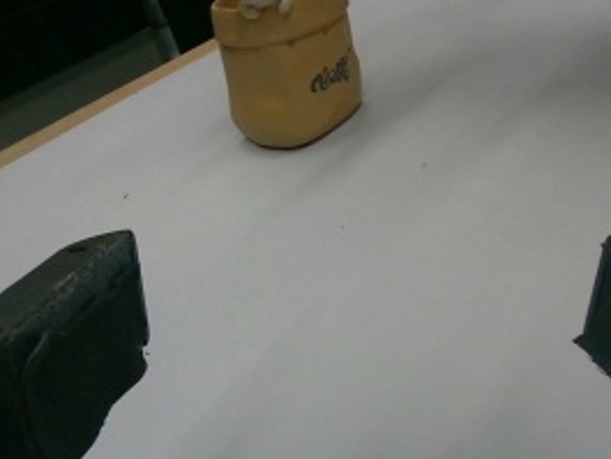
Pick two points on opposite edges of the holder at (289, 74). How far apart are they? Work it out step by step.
Actual span ≈ 7.7 cm
Edge pixels: (227, 79), (357, 56)
Span in the image = √((357 − 227)² + (79 − 56)²) = 132 px
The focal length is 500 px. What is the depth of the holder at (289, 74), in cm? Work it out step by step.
Depth = focal length × actual span ÷ span in the image = 500 × 7.7 ÷ 132 = 29.2 cm
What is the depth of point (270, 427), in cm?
16.3
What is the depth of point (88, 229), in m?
0.281
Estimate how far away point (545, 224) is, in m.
0.208
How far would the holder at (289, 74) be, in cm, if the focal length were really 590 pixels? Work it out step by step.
Depth = focal length × actual span ÷ span in the image = 590 × 7.7 ÷ 132 = 34.4 cm
